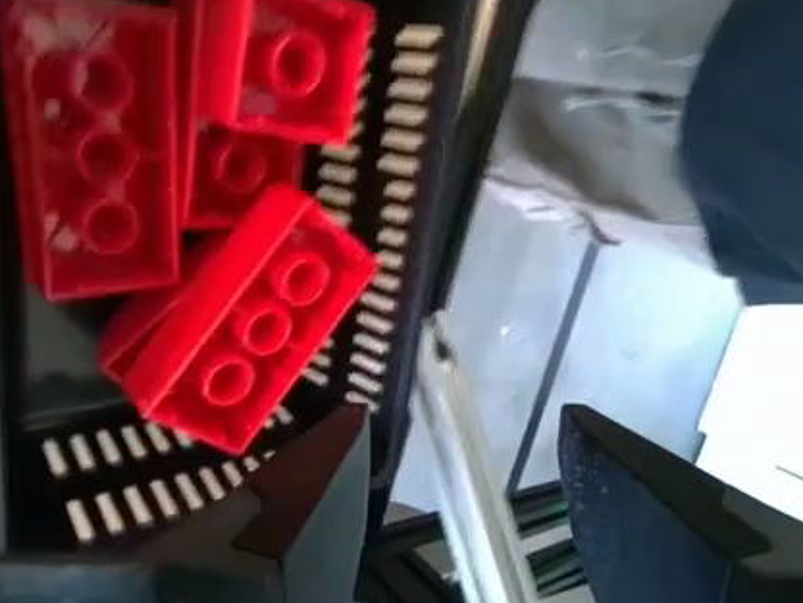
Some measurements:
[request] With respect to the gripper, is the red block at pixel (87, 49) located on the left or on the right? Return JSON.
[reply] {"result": "left"}
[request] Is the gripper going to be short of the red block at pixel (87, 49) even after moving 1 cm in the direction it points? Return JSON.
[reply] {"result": true}
